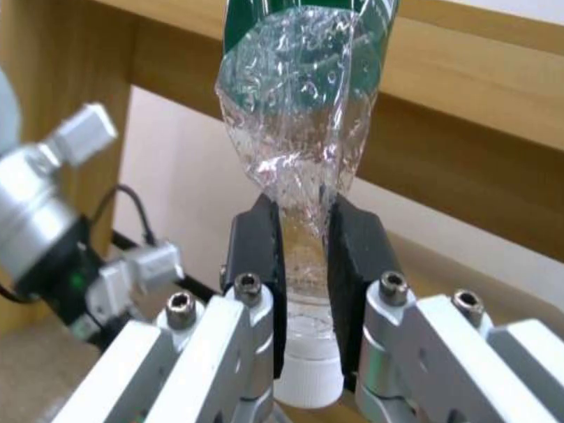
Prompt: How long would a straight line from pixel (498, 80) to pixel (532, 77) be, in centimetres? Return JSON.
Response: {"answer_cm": 3.4}

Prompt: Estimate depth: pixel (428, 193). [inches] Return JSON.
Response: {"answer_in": 29.4}

